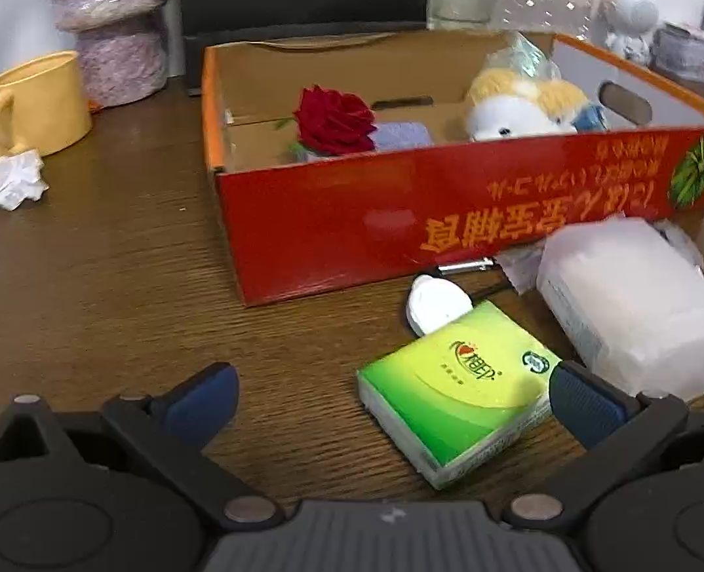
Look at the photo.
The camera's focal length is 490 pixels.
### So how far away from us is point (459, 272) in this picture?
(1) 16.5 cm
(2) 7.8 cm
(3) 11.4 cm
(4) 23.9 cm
(4)

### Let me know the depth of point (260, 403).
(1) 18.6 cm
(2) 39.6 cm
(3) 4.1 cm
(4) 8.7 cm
(1)

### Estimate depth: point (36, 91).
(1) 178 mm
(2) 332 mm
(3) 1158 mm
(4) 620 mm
(2)

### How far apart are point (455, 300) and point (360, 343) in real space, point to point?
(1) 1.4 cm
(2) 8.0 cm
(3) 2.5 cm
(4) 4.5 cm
(4)

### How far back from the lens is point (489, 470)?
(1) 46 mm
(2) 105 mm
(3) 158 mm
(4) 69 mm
(3)

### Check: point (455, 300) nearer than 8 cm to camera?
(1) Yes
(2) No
(2)

